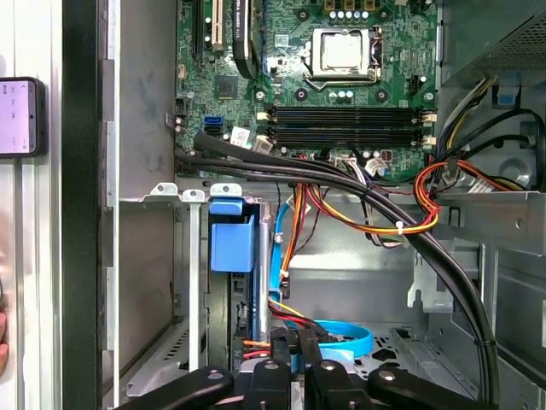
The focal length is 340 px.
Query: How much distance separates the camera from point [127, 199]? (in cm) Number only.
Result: 18.5
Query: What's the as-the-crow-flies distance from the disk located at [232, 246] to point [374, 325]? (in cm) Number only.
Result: 22.0
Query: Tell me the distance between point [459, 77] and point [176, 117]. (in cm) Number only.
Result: 26.0
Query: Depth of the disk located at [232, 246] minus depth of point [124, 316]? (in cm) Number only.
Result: -4.0
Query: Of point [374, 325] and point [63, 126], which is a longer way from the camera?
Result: point [374, 325]
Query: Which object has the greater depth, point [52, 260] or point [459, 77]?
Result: point [52, 260]
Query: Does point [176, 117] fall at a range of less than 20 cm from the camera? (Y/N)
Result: N
